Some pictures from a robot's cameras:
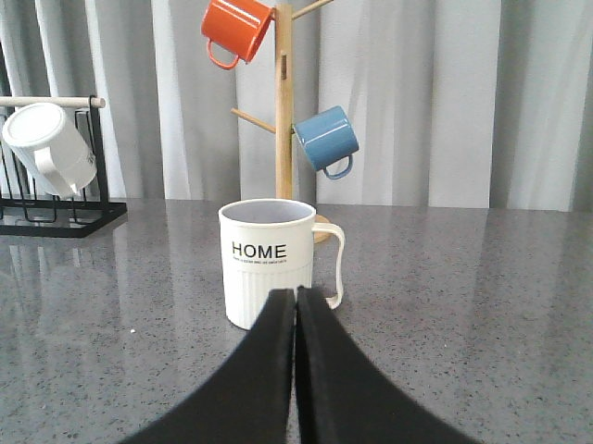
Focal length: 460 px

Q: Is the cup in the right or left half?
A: Left
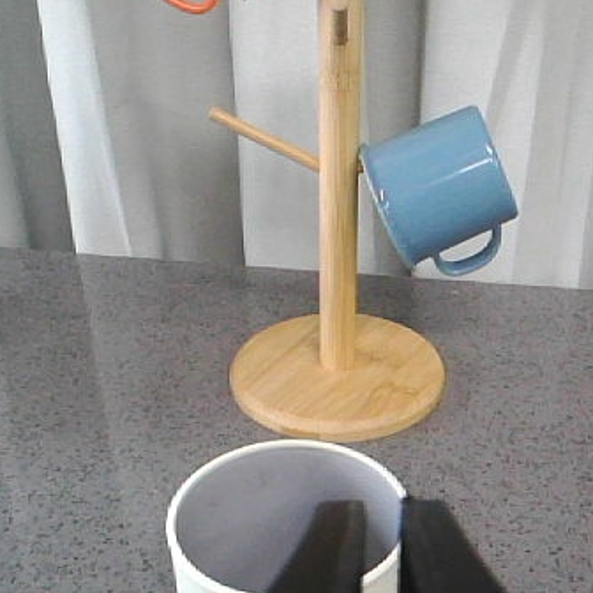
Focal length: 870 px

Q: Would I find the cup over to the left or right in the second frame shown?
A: Right
